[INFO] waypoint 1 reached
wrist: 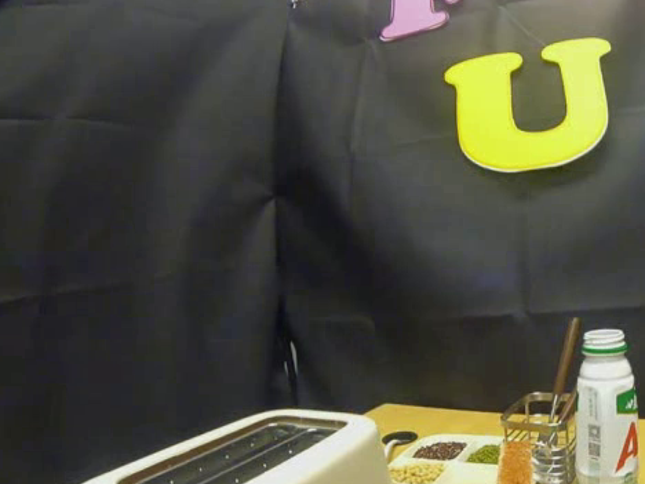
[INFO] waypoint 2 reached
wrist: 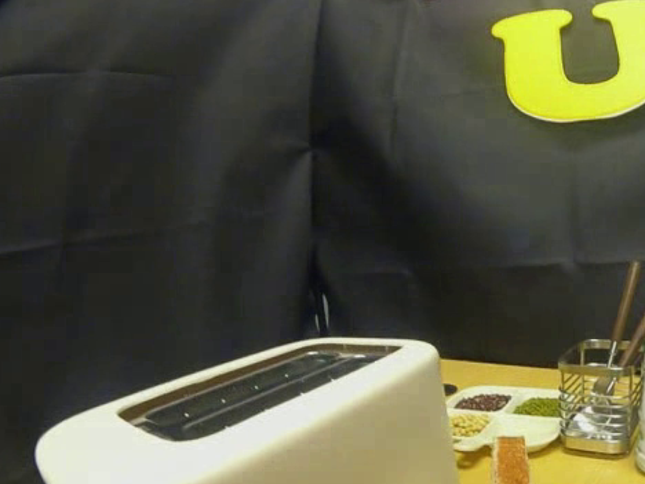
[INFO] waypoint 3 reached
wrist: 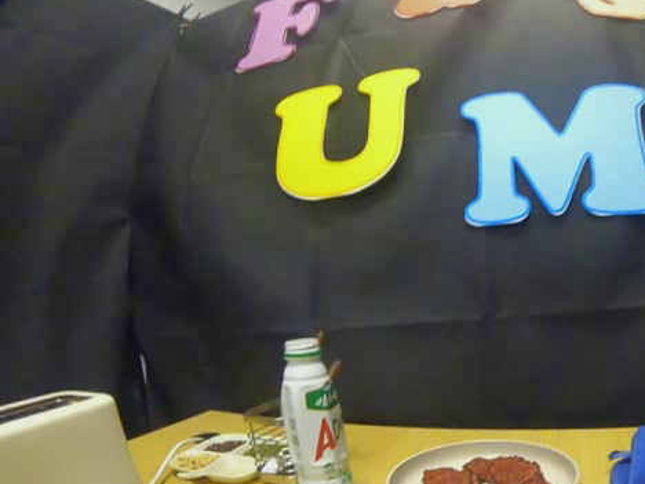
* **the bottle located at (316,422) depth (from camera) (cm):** 42.1
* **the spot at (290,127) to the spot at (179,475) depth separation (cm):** 47.9
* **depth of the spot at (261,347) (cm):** 86.0
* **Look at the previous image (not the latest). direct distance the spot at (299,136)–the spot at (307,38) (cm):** 30.8
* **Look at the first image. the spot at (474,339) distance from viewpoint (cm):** 70.2
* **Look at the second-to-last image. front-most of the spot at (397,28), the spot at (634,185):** spot at (634,185)
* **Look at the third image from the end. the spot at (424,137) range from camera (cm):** 82.2
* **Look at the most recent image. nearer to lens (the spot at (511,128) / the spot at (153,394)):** spot at (511,128)
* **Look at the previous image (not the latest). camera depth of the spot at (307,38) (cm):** 99.5
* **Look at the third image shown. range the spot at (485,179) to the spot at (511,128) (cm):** 12.6
